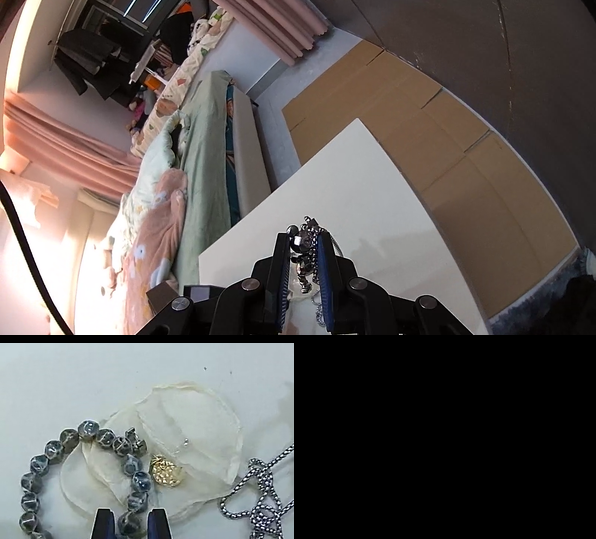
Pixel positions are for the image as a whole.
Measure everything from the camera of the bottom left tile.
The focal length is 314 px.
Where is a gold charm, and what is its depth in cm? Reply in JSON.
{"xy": [165, 473], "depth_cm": 14.6}
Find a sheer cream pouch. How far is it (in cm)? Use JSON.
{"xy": [187, 435], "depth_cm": 15.7}
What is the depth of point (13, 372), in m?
0.180
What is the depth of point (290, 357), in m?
0.189
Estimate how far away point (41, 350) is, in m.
0.189
